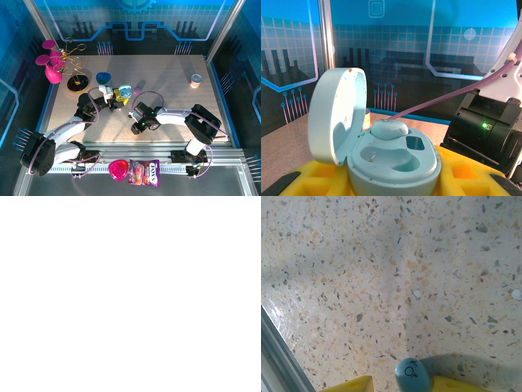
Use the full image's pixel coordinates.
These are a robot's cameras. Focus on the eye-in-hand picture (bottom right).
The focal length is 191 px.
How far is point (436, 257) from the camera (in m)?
0.086
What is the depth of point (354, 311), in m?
0.108
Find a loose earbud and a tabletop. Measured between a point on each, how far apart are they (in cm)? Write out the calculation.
Loose earbud: at (412, 380), depth ≈ 8.6 cm
Tabletop: at (446, 268), depth ≈ 8.5 cm
Gap across the image ≈ 5.3 cm
Depth gap = 8.6 - 8.5 = 0.1 cm
Total distance = sqrt(gap across the image^2 + depth gap^2) = sqrt(5.3^2 + 0.1^2) = 5.3 cm
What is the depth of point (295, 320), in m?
0.128
